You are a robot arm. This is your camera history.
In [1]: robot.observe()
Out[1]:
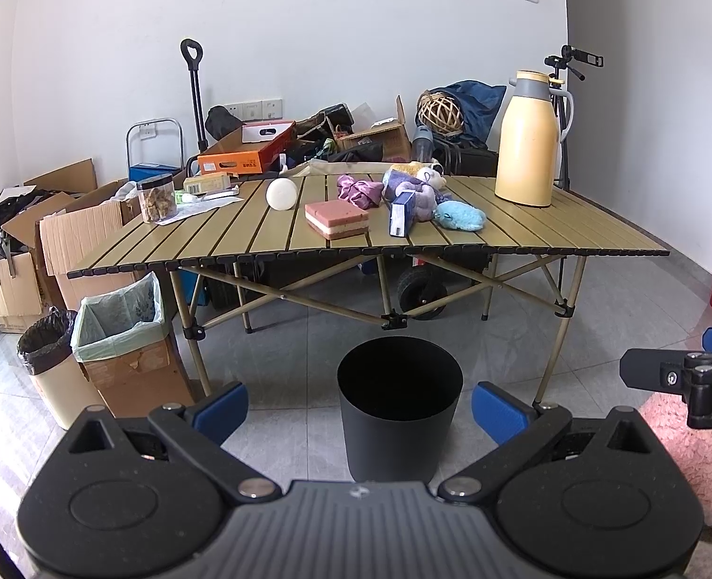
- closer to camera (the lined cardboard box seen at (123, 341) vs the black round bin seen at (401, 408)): the lined cardboard box
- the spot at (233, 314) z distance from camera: 64.5 centimetres
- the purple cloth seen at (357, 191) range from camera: 66.0 centimetres
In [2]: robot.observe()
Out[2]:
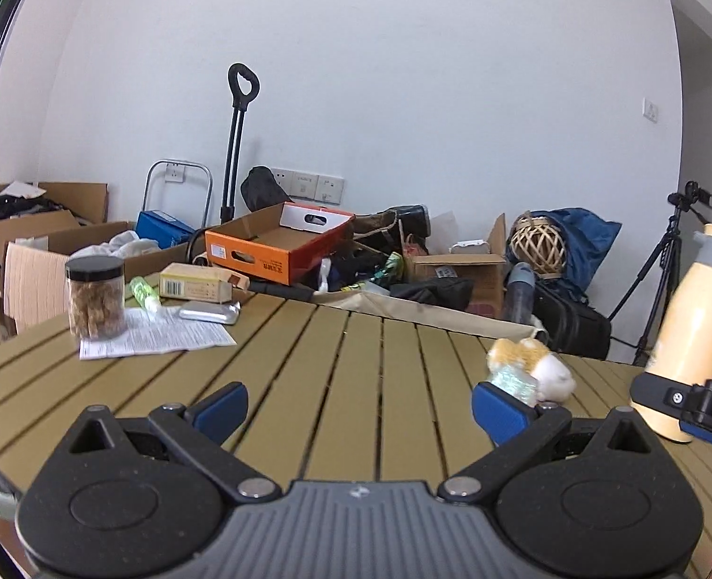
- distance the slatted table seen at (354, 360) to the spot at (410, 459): 19.0 centimetres
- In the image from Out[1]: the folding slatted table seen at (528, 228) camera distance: 59.6 centimetres
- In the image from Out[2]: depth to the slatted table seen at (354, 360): 46.2 centimetres
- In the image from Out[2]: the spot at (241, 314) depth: 54.3 centimetres
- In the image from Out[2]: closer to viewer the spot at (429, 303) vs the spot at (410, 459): the spot at (410, 459)
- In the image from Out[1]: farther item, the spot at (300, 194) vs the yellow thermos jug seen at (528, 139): the spot at (300, 194)
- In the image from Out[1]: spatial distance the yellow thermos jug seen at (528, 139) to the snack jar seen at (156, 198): 82.5 centimetres
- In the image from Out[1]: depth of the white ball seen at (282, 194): 66.1 centimetres
